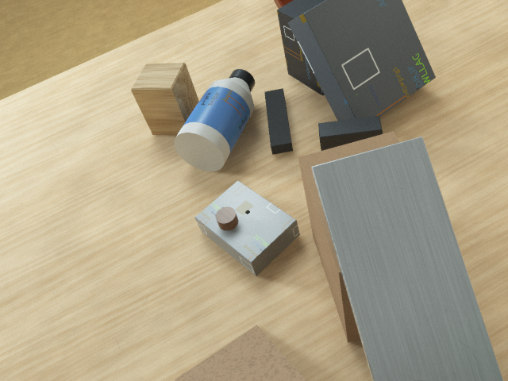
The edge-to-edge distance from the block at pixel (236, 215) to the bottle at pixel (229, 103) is 0.033 m.
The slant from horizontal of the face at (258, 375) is 42°.
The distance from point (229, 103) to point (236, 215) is 0.134 m.
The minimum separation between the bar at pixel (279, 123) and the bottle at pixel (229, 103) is 0.013 m.
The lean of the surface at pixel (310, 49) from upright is 0°.
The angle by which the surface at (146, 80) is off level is 0°.
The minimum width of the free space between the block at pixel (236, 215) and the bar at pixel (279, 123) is 0.059 m.
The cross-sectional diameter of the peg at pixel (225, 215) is 0.018 m.
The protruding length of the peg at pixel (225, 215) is 0.011 m.
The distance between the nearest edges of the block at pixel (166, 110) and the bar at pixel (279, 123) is 0.078 m.
